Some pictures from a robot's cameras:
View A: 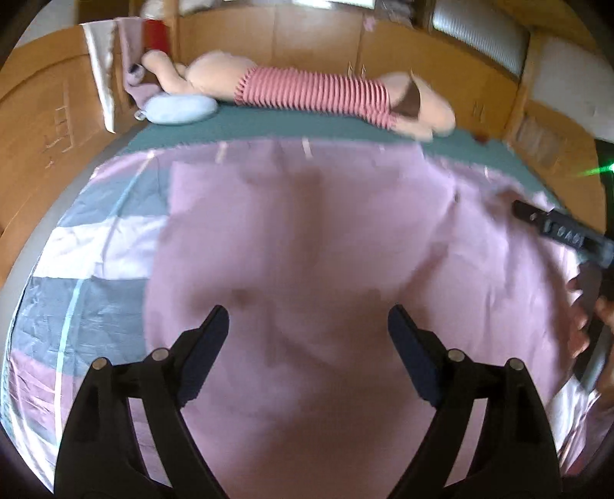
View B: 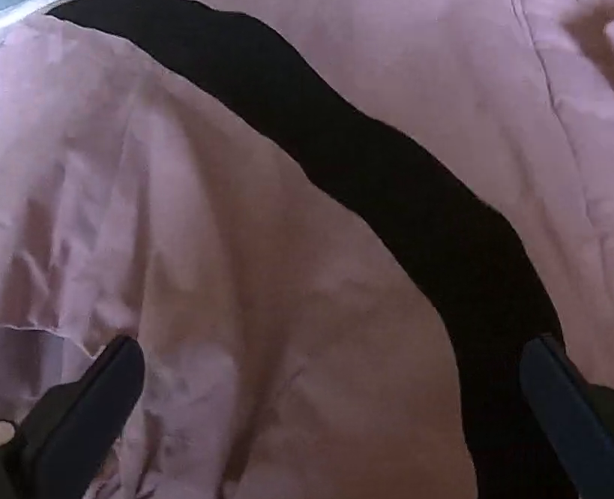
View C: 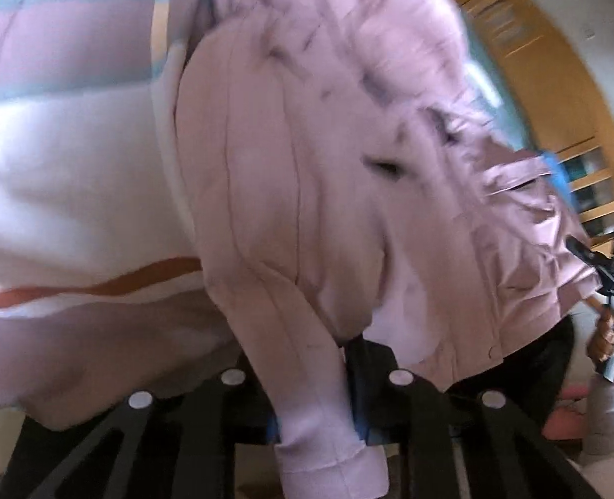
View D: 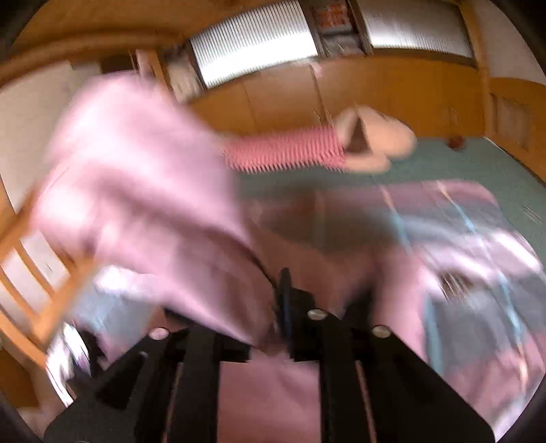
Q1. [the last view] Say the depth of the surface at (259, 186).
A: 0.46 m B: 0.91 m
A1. B: 0.91 m

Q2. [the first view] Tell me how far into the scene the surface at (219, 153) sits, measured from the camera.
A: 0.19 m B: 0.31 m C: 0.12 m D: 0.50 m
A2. D: 0.50 m

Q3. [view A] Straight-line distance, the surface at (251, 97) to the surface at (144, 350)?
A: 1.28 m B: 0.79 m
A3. B: 0.79 m

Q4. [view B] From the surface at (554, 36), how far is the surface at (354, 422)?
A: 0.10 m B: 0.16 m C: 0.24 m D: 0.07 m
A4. C: 0.24 m

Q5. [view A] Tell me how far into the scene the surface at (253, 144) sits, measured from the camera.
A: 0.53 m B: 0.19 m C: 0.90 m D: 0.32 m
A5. A: 0.53 m

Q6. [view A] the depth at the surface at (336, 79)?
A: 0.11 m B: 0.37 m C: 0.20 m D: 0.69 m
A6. D: 0.69 m

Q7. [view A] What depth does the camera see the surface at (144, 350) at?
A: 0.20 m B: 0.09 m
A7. A: 0.20 m

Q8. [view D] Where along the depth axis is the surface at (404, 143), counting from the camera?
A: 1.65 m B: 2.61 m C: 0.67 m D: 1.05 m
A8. C: 0.67 m

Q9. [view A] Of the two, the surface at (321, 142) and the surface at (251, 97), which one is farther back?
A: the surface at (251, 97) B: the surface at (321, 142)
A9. A: the surface at (251, 97)

